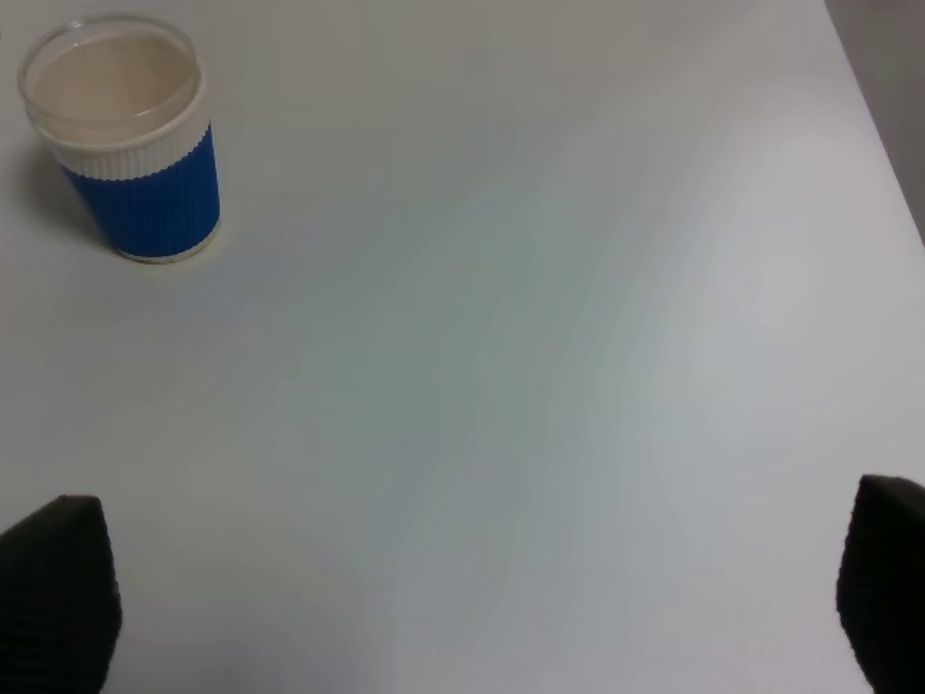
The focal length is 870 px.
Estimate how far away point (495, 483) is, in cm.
37.0
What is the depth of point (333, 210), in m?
0.461
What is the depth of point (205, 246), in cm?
44.2
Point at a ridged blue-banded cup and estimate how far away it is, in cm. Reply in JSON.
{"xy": [110, 83], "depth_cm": 38.4}
